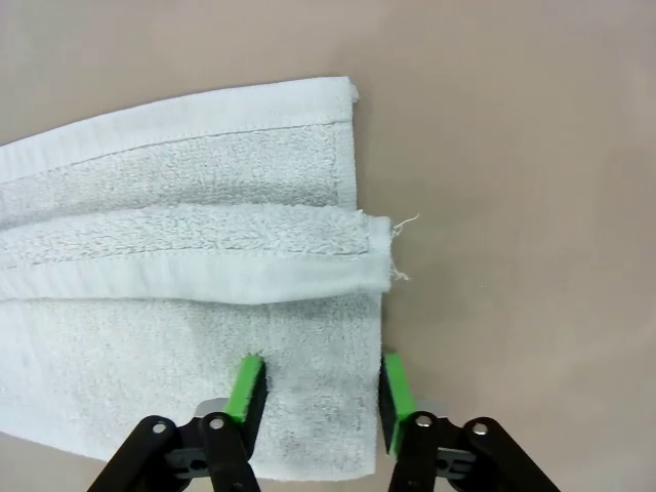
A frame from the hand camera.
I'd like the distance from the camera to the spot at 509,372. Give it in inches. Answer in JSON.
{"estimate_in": 6}
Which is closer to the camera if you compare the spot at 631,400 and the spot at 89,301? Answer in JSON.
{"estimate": "spot at 89,301"}
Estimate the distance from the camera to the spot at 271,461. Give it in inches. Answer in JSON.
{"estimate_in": 6}
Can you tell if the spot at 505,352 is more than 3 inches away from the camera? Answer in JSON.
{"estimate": true}
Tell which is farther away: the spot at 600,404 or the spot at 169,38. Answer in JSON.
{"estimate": "spot at 600,404"}
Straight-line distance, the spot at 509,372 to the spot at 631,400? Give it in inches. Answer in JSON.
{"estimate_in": 5}
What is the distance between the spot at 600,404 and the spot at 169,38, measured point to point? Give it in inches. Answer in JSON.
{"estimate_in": 11}
